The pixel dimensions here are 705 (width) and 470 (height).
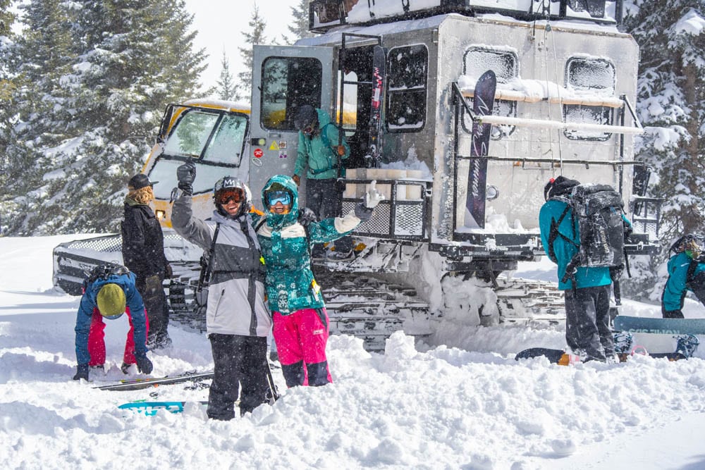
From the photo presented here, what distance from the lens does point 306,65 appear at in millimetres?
8523

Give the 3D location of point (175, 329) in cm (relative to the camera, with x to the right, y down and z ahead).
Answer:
(-207, 110, 859)

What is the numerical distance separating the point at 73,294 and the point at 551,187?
878 centimetres

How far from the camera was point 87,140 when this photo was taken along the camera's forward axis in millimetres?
24516

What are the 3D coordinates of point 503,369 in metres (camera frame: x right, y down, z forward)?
(1.09, 0.97, 5.29)

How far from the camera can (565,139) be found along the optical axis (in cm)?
851

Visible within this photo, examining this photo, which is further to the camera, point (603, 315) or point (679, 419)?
point (603, 315)

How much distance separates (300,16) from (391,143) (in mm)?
37919

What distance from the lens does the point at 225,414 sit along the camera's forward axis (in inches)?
191

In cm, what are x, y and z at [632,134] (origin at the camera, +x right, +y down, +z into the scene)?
(330, -119, 867)

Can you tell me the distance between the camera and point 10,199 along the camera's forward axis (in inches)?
1174

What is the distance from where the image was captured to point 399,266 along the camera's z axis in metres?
8.75

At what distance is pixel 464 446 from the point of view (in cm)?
398

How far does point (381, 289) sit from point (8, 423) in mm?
4932

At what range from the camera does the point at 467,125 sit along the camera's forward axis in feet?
25.9

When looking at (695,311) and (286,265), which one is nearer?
(286,265)

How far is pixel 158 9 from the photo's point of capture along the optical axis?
2647 cm

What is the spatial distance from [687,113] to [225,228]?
14896mm

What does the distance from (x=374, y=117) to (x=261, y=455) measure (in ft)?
15.6

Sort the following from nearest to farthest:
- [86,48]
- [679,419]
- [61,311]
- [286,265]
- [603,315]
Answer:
1. [679,419]
2. [286,265]
3. [603,315]
4. [61,311]
5. [86,48]

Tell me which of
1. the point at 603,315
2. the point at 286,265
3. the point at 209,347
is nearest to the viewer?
the point at 286,265

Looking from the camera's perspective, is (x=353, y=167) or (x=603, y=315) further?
(x=353, y=167)

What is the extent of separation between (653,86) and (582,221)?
493 inches
